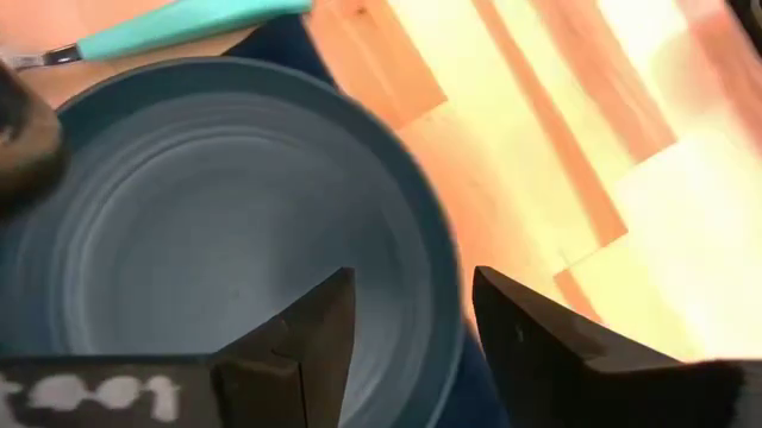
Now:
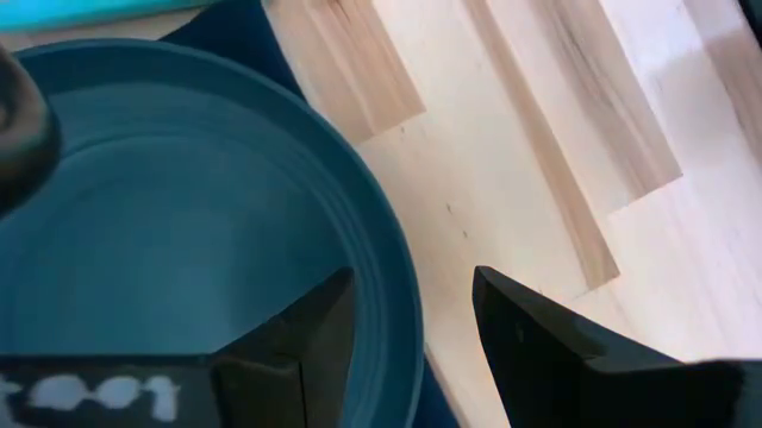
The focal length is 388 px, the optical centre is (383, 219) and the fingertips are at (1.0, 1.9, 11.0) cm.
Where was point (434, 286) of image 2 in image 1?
[474, 249]
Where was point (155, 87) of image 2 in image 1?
[222, 95]
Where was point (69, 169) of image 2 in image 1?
[153, 169]
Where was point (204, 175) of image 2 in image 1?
[264, 167]
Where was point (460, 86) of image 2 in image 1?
[475, 76]
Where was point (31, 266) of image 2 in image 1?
[123, 256]
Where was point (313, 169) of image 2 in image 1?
[357, 155]
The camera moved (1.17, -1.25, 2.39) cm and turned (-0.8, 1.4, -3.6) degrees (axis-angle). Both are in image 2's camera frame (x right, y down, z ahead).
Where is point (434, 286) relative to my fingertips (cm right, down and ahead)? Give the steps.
Same point in image 1: (474, 249)
Lens distortion: small
Without the rotation = (474, 249) rotated by (0.8, -1.4, 3.6) degrees = (462, 249)
Disparity in y = 249 - 286 = -37 px
Pixels from centre = 249 - 219 = 30 px
Depth = (focal length * move down - pixels from centre * move ahead) / disparity = (388 * (-1.25) - 30 * 2.39) / (-37) = (-485 - 71.7) / (-37) = -556.7 / (-37) = 15.0 cm
Right of the camera = (x - centre x) * depth / focal length = (434 - 383) * 15.0 / 388 = 2.0 cm
Down from the camera = (y - centre y) * depth / focal length = (286 - 219) * 15.0 / 388 = 2.6 cm
From the fingertips = (right, down, depth) - fingertips = (2.0, 2.6, 15.0) - (1.0, 1.9, 11.0) = (1.0, 0.7, 4.0) cm
Between the fingers? no
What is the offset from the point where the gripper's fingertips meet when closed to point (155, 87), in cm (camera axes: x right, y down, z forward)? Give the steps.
Same point in image 1: (222, 95)
Lens distortion: small
Without the rotation = (222, 95) rotated by (0.8, -1.4, 3.6) degrees = (218, 77)
Disparity in x = 218 - 155 = 63 px
Pixels from centre = 218 - 383 = -165 px
Depth = (focal length * move right - pixels from centre * move ahead) / disparity = (388 * 1.17 - (-165) * 2.39) / 63 = (453.96 - (-394.35)) / 63 = 848.31 / 63 = 13.5 cm
Right of the camera: about -8.1 cm
Down from the camera: about -4.7 cm
From the fingertips = (right, down, depth) - fingertips = (-8.1, -4.7, 13.5) - (1.0, 1.9, 11.0) = (-9.1, -6.6, 2.5) cm
Between the fingers? no
